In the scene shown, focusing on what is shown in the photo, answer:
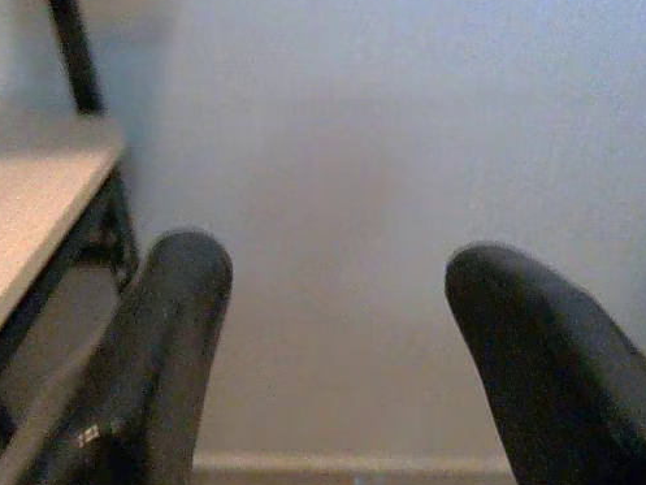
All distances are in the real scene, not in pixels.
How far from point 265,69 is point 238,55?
0.03 metres

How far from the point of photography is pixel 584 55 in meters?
0.46

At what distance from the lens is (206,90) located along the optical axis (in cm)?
47.0

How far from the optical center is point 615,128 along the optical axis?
50.4 centimetres

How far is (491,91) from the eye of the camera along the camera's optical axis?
0.48 metres

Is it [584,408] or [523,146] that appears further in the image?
[523,146]

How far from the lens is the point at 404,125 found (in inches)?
19.52

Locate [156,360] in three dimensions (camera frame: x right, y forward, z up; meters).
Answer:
(-0.020, 0.063, -0.014)

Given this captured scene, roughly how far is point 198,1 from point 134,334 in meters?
0.42

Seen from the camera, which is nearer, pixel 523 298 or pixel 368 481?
pixel 523 298

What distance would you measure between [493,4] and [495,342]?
0.42 metres

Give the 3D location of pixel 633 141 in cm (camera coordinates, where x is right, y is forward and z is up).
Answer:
(29.8, 51.2, 9.8)

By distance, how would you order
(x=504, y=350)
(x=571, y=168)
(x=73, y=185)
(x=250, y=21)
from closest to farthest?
(x=504, y=350) → (x=73, y=185) → (x=250, y=21) → (x=571, y=168)

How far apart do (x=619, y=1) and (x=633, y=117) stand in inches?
4.43

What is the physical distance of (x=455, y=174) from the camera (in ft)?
1.73

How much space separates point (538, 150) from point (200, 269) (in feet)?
1.62

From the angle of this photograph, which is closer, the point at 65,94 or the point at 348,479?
the point at 65,94

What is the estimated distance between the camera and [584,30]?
449 mm

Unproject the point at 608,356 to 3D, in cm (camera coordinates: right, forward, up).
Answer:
(3.5, 6.6, -1.4)

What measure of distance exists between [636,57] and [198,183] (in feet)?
1.37

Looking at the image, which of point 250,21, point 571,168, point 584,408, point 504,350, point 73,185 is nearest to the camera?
point 584,408

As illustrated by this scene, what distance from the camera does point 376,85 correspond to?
47.2 cm

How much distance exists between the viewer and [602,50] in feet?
1.51
